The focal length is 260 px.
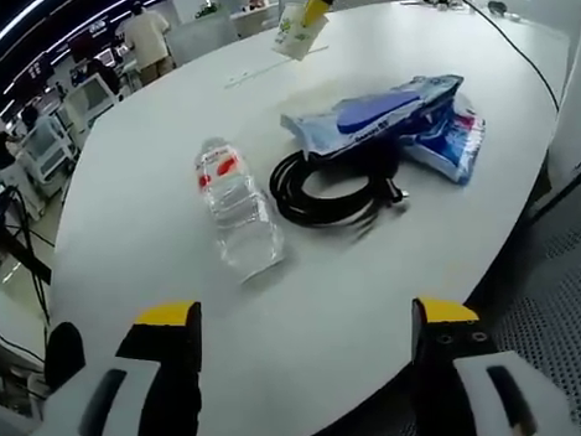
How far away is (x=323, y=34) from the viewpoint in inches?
26.96

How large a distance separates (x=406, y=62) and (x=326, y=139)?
13.08 inches

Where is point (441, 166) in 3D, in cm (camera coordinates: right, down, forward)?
(14.2, -4.5, 21.3)

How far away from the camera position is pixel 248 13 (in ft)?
8.53

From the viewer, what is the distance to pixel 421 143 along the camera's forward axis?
21.8cm

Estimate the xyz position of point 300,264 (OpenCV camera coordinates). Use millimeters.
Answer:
(8, 37, 207)

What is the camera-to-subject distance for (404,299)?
0.17m

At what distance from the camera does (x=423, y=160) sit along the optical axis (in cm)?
22.4

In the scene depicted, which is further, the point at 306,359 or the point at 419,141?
the point at 419,141

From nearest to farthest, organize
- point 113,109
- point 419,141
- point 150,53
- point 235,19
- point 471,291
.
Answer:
point 471,291, point 419,141, point 113,109, point 150,53, point 235,19

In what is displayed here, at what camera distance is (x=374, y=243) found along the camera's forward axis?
0.20 m

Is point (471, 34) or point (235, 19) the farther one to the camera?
point (235, 19)

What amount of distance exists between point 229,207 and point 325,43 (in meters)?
0.62

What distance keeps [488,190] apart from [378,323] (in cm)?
16.4

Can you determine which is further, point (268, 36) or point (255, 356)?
point (268, 36)

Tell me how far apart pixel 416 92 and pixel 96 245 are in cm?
47.0

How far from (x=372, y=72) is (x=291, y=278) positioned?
1.312 ft

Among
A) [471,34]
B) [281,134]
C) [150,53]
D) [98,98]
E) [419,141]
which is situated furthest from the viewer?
[150,53]

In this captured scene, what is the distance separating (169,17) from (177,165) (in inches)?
235.77

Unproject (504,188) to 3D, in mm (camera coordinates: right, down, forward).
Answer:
(207, -22, 189)

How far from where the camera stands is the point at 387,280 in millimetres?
179

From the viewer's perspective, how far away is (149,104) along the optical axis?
63.6 cm

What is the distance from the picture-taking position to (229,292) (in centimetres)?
20.5
